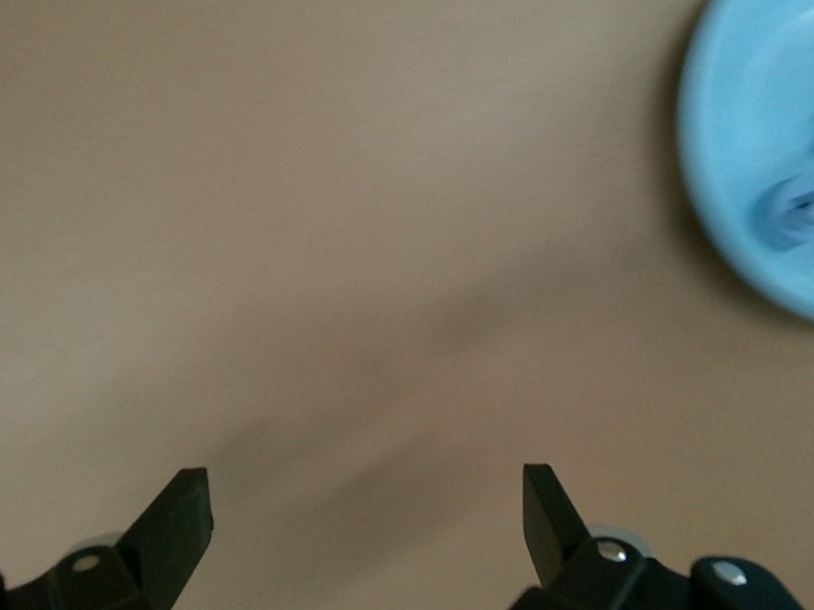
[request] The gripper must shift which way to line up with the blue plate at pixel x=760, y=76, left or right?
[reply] right
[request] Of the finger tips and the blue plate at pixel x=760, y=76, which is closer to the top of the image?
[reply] the blue plate at pixel x=760, y=76
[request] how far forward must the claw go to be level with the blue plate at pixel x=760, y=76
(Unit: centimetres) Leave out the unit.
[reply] 9.9
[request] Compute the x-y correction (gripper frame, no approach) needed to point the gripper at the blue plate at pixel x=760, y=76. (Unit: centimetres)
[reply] right: 18.0, up: 14.5
